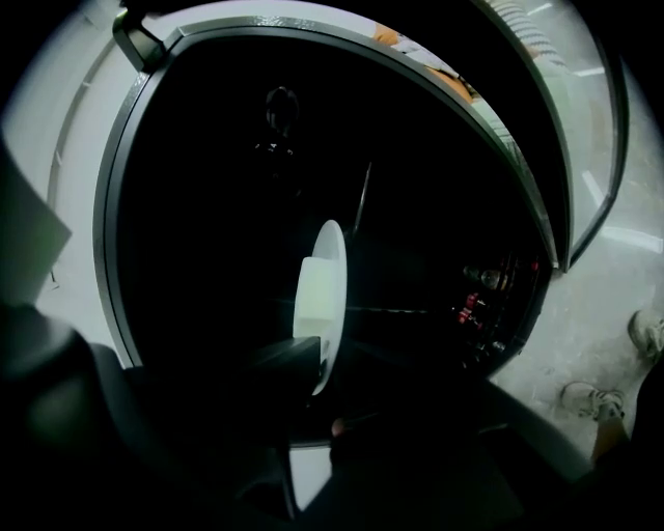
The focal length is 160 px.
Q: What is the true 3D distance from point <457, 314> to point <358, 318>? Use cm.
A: 39.7
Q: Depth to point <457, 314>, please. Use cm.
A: 48.1
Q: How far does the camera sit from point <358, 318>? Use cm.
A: 42.9
